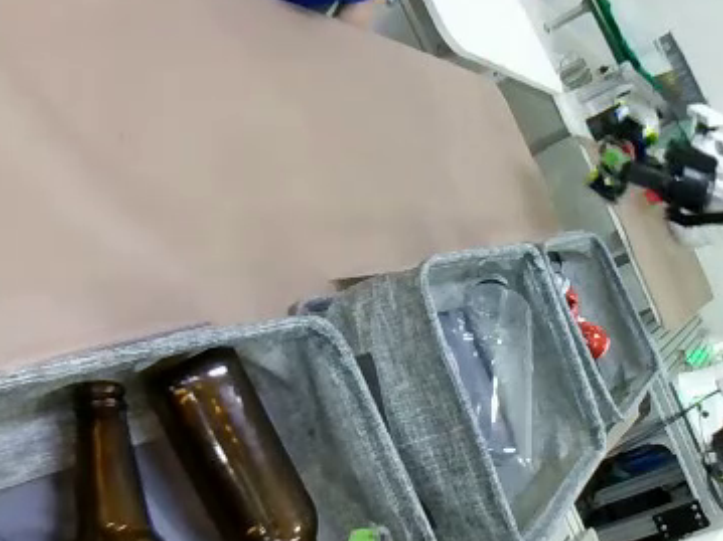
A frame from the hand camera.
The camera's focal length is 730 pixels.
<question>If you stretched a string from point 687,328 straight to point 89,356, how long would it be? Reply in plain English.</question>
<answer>Point 687,328 and point 89,356 sit about 7.2 ft from each other.</answer>
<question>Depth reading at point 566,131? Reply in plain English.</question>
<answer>The distance from the camera to point 566,131 is 6.1 ft.</answer>
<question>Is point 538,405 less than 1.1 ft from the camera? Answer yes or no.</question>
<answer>No</answer>
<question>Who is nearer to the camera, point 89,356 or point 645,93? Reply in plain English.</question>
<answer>From the camera's viewpoint, the closer of point 89,356 and point 645,93 is point 89,356.</answer>
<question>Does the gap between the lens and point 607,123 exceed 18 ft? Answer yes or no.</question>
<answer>No</answer>
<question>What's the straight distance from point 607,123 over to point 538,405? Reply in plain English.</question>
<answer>Going straight from point 607,123 to point 538,405 covers 5.7 ft.</answer>
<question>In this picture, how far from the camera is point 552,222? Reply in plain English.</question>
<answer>Relative to the camera, point 552,222 sits at a depth of 3.7 ft.</answer>
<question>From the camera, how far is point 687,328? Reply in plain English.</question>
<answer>Point 687,328 sits 7.1 ft from the camera.</answer>
